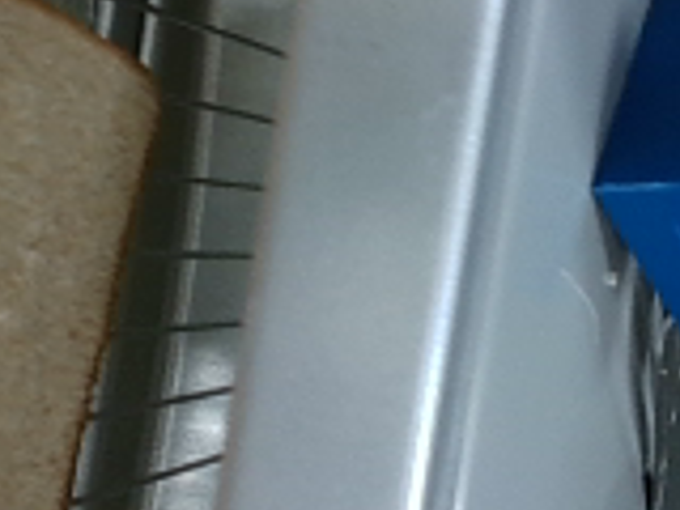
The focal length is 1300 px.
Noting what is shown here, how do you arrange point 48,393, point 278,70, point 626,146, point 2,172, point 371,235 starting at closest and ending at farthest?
point 371,235 < point 626,146 < point 2,172 < point 48,393 < point 278,70

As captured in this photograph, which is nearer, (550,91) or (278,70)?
(550,91)

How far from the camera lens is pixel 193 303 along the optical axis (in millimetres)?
363

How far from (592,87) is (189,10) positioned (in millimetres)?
211

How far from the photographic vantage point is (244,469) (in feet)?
0.491

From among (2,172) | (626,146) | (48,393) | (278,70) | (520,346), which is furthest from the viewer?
(278,70)

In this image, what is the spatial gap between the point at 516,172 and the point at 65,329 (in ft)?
0.396

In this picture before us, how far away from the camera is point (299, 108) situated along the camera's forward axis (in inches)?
5.80

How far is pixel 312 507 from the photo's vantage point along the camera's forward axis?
14.9 centimetres

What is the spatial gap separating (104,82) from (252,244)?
5.03 inches

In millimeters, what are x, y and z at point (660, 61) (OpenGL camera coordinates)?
(49, 30, -197)

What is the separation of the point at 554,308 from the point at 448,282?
38 mm

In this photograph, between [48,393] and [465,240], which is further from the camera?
[48,393]

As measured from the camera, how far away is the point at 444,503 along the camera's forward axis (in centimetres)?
15.3

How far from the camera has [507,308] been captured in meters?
0.161

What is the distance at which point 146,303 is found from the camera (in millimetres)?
351

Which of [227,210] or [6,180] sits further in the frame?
[227,210]

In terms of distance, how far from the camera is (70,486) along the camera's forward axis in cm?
26.0

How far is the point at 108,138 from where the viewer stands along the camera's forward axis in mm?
250

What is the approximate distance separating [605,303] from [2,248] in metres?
0.103

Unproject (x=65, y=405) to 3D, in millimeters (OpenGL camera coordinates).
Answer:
(-52, -29, -252)

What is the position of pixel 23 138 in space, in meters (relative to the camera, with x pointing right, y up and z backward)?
(-0.055, 0.020, -0.227)

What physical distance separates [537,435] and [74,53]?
0.111 meters
